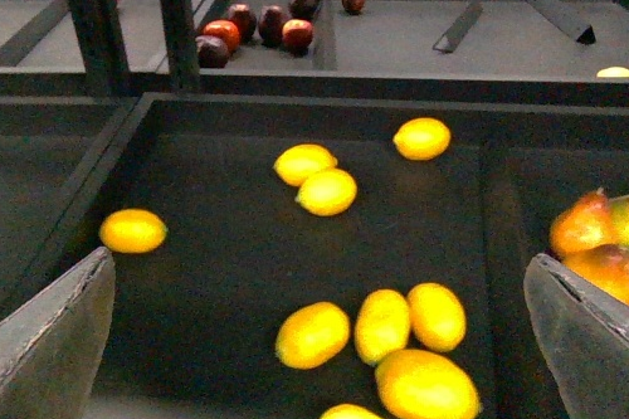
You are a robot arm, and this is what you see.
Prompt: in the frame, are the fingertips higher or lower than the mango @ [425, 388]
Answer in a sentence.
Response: The fingertips are higher in the frame.

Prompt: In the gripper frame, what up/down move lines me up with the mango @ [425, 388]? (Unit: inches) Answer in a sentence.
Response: It's 13.2in down in the gripper's frame.

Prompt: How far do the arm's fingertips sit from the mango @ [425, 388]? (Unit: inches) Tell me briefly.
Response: Approximately 16.4in.

